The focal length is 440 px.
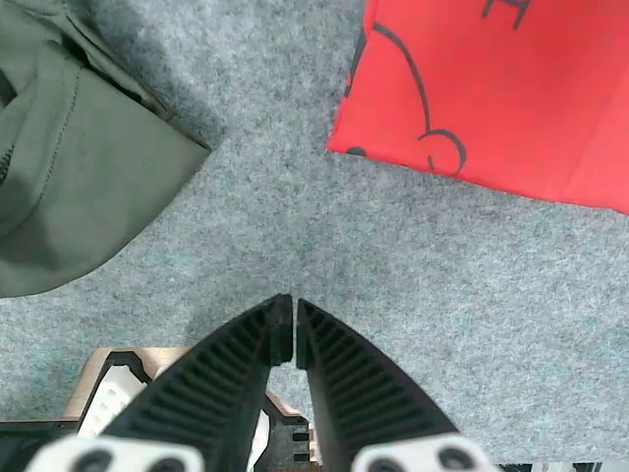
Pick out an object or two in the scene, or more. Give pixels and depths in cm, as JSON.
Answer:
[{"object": "olive shirt", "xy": [69, 158], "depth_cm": 20.9}, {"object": "red shirt", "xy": [501, 88], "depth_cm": 18.5}]

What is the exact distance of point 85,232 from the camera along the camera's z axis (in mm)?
221

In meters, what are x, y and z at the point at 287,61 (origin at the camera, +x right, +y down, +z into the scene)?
(-0.016, -0.077, 0.196)

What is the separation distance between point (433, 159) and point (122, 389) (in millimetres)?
207

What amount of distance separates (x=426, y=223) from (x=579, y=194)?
69mm

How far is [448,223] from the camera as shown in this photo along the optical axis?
227 mm

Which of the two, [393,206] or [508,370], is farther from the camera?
[508,370]

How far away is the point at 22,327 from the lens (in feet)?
0.811

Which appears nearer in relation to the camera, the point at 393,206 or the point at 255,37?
the point at 255,37

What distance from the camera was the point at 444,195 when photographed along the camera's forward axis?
0.724ft

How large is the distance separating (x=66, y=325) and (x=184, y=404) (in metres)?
0.197

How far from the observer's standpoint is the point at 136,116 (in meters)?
0.201

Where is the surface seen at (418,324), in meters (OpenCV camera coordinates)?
(0.053, 0.050, 0.250)

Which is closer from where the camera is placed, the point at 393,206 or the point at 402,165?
the point at 402,165

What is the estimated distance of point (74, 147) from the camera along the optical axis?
8.16 inches

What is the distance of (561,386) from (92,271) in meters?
0.277

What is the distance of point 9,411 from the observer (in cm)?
27.1

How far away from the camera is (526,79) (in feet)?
0.602
